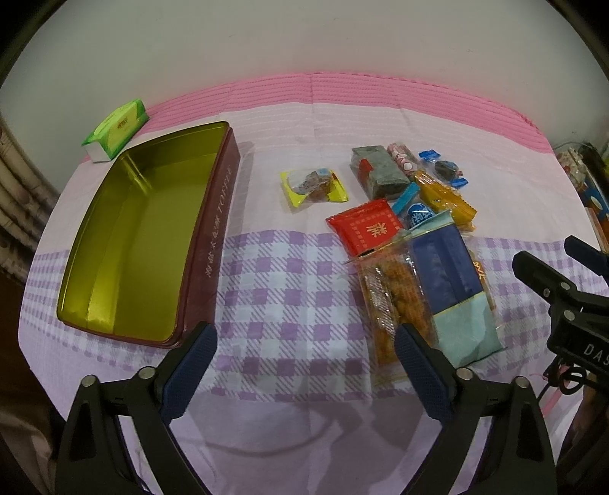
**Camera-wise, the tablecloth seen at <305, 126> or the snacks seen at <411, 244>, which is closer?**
snacks

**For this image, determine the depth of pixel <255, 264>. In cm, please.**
18.8

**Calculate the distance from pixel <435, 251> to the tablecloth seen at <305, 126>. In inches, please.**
9.3

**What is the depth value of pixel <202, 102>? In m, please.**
0.355

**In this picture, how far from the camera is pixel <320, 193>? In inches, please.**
8.3

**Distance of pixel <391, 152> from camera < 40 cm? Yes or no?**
Yes.

